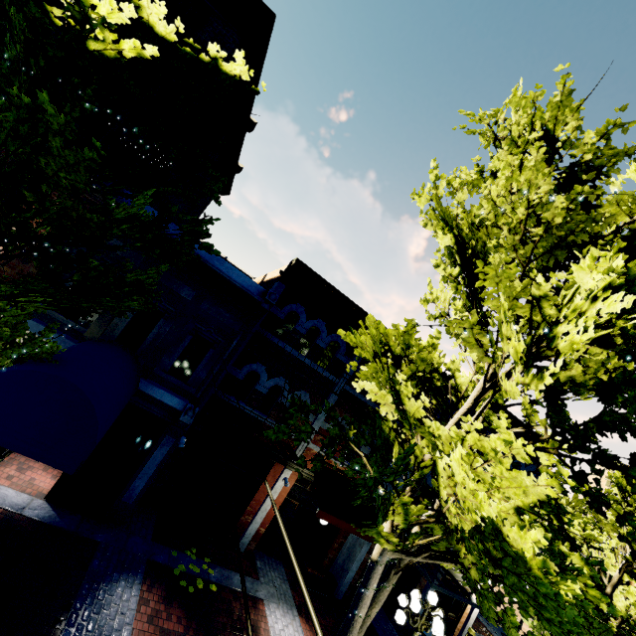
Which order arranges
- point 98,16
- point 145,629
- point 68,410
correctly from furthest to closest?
1. point 145,629
2. point 68,410
3. point 98,16

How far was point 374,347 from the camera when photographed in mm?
7875

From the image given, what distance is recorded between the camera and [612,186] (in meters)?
8.31

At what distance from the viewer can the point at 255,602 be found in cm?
928

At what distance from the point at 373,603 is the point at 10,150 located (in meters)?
10.9

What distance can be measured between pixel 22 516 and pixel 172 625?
4301 mm

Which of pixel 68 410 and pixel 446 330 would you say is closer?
pixel 68 410

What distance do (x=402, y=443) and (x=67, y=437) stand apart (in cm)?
848

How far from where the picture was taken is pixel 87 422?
16.8ft

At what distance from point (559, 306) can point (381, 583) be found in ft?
25.3

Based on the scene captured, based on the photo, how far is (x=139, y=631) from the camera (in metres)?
6.66

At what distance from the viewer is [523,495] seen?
5113 millimetres

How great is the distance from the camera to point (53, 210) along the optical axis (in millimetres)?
4355

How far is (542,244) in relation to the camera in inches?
287

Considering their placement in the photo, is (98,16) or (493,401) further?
(493,401)

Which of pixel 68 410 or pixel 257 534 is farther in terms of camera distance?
pixel 257 534

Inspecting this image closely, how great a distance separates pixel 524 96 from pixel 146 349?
38.5 ft

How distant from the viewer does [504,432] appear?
17.0 ft

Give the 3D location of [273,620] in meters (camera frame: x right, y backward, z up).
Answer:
(-1.25, -9.02, -8.59)

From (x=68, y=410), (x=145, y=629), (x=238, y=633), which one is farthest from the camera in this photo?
(x=238, y=633)

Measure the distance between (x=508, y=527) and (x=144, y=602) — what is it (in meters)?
8.02

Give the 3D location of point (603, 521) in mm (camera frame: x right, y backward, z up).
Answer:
(10683, -11891, -7599)

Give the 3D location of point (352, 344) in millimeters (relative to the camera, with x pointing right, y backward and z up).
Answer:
(922, -8555, -708)
